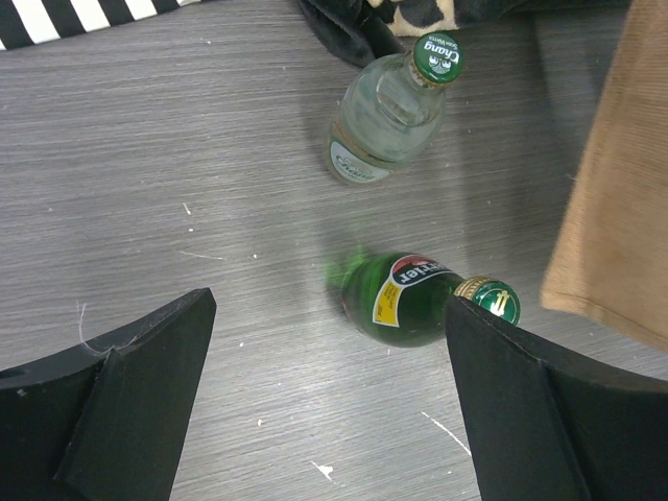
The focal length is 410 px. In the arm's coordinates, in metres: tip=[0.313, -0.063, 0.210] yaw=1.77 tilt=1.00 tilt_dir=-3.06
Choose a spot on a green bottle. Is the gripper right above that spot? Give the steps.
Green bottle: at (412, 297)
Going straight down, the gripper lands at: (284, 296)
Error right in the image: about 0.059 m
Error up in the image: about 0.000 m
Image right, in the arm's axes = (cos(yaw), sin(yaw)) = (cos(1.77), sin(1.77)) = (-0.198, 0.980)
Image up, in the arm's axes = (-sin(yaw), cos(yaw)) = (-0.980, -0.198)
Move = error right * image right + error up * image up = 0.059 * (-0.198, 0.980) + 0.000 * (-0.980, -0.198) = (-0.012, 0.058) m
Goal = tip + move = (0.313, -0.063) + (-0.012, 0.058) = (0.301, -0.005) m
Distance to move = sqrt((-0.012)^2 + 0.058^2) = 0.059 m
Lined up (within 0.02 m)? 0.059 >= 0.02, so no
